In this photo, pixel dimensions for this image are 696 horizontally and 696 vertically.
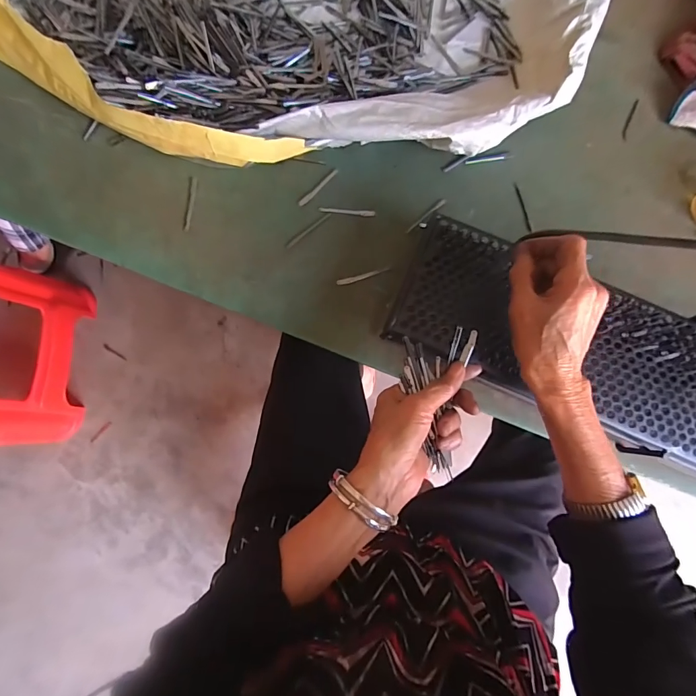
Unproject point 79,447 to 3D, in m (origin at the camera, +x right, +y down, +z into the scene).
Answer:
(-0.661, 0.246, 0.970)

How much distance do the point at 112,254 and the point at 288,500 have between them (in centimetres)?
35.9

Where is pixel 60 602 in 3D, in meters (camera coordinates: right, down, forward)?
(-0.717, 0.637, 0.983)

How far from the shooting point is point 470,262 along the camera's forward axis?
40.9 centimetres

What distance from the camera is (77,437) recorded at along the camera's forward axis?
97.2 centimetres

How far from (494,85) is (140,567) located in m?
1.226

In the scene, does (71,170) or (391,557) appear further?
(71,170)

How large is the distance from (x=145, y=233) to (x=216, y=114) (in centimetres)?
15.9

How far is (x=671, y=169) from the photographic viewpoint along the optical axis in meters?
0.533

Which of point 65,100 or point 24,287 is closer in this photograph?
point 65,100

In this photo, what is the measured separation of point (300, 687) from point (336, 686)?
0.021m

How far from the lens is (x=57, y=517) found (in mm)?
963

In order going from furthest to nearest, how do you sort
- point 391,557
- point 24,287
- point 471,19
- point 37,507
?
point 37,507
point 24,287
point 471,19
point 391,557

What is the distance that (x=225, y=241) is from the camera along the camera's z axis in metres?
0.465

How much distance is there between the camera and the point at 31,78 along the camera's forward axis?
0.454 m

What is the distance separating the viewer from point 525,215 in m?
0.501

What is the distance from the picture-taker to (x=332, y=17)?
0.516 metres

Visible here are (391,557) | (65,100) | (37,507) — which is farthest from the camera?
(37,507)

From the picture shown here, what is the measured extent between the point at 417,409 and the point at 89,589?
111.3 cm

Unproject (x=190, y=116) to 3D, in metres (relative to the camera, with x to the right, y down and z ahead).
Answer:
(-0.175, -0.258, 0.439)

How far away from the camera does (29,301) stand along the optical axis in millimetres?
813

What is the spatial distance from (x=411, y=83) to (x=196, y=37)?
265mm
